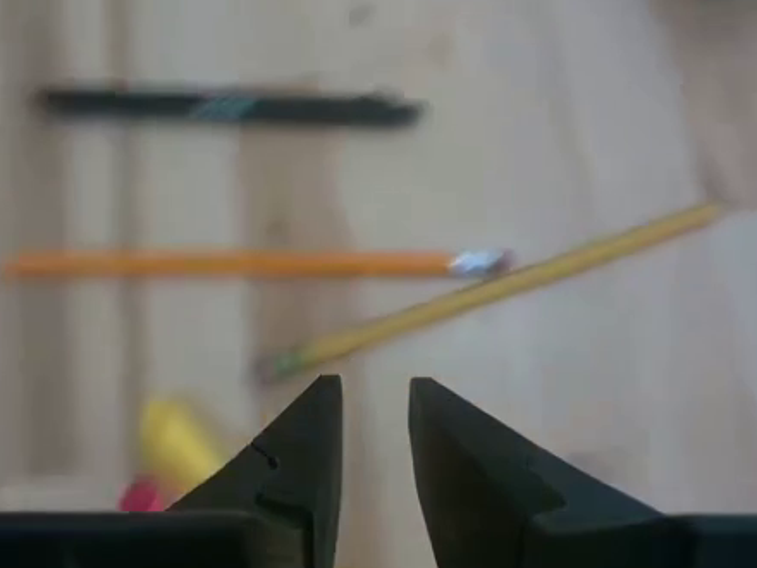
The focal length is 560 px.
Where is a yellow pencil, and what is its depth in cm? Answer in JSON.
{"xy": [491, 290], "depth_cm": 19.9}
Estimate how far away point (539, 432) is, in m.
0.193
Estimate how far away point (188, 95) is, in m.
0.209
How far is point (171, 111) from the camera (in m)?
0.207
